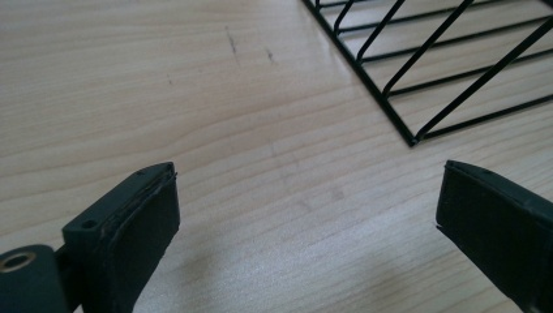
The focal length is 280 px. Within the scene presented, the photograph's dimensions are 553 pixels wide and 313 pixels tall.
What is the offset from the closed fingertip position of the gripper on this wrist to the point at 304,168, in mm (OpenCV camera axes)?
(4, -1, 27)

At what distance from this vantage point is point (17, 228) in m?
0.121

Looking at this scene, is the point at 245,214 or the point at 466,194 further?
the point at 245,214

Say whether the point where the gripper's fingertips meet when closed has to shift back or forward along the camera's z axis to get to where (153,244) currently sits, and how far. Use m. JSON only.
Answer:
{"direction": "back", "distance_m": 0.038}

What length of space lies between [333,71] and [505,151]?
0.340 feet

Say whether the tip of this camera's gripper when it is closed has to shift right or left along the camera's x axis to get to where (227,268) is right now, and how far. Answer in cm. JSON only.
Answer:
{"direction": "left", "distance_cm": 3.0}

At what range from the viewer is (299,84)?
17.0 cm

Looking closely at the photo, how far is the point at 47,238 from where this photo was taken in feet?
0.392

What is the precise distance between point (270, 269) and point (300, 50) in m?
0.138

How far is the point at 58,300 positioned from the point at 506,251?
9.3 cm

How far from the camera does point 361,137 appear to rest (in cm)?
15.1

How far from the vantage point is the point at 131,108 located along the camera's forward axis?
0.515 ft

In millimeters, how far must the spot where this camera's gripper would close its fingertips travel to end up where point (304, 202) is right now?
22

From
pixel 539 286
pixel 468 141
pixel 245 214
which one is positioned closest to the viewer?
pixel 539 286

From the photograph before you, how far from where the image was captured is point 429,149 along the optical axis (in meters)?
0.148

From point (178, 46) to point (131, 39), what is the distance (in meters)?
0.033

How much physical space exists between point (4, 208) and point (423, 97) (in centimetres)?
22.1

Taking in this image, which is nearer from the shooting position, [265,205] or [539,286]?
[539,286]

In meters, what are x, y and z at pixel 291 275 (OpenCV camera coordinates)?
(0.006, 0.048, 0.114)

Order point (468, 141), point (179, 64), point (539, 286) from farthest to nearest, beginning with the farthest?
1. point (179, 64)
2. point (468, 141)
3. point (539, 286)

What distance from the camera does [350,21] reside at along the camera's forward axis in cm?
20.6

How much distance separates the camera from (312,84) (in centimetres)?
17.1

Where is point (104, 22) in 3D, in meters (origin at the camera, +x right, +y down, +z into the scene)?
(-0.120, -0.094, 0.196)

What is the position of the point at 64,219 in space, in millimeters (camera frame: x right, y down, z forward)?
(-93, 28, 124)

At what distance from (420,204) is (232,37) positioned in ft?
0.505

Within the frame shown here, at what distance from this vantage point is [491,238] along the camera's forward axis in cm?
7.2
